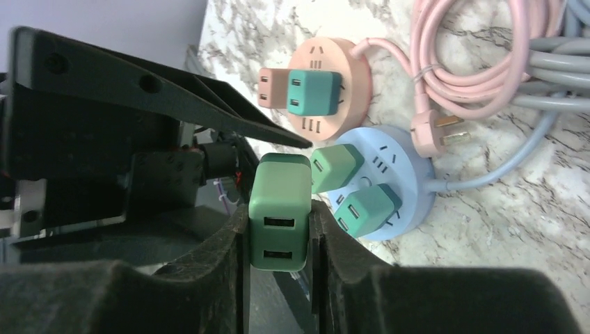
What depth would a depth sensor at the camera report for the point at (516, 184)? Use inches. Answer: Estimated at 8.3 inches.
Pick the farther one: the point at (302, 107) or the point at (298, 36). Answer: The point at (298, 36) is the more distant one.
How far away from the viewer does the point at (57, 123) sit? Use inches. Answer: 5.0 inches, roughly.
